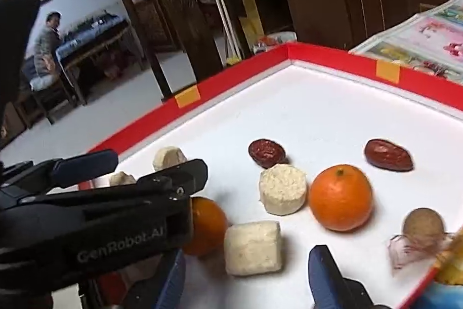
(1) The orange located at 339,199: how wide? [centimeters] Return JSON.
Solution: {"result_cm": 3.2}
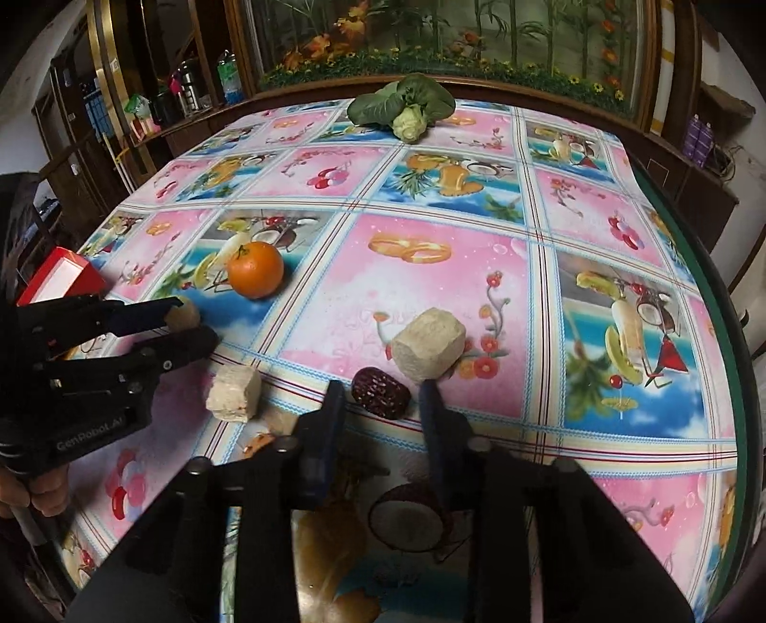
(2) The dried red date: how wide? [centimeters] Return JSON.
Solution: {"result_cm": 1.7}
